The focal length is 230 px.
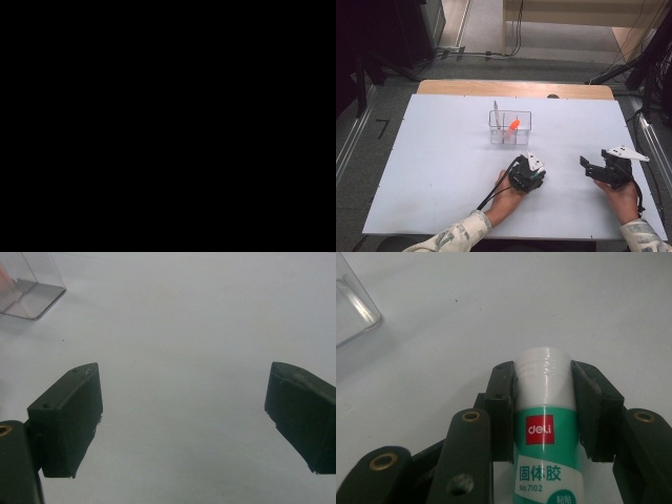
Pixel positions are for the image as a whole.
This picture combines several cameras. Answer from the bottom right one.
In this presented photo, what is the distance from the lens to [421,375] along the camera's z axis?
0.407 feet

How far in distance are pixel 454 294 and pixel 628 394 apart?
124 millimetres

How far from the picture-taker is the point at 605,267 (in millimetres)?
166

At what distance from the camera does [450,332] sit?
5.44 inches

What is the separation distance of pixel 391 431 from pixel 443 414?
0.024m

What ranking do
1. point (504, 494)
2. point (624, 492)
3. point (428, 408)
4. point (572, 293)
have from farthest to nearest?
point (572, 293) > point (428, 408) > point (504, 494) > point (624, 492)

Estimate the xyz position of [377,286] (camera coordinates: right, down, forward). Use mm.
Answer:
(-86, -63, 160)

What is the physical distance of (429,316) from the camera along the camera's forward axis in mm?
145

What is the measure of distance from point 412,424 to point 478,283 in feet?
0.342

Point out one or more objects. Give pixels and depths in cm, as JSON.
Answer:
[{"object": "glue stick", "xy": [545, 426], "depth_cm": 7.3}]

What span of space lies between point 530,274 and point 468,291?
4.7 centimetres

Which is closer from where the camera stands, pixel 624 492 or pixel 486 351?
pixel 624 492

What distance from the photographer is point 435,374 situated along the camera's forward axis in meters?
0.124

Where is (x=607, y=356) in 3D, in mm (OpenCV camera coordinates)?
(60, -12, 127)

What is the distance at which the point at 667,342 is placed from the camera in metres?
0.130

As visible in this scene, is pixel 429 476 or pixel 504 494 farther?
pixel 504 494

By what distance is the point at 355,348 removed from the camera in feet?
0.439

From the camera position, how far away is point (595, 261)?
169 mm
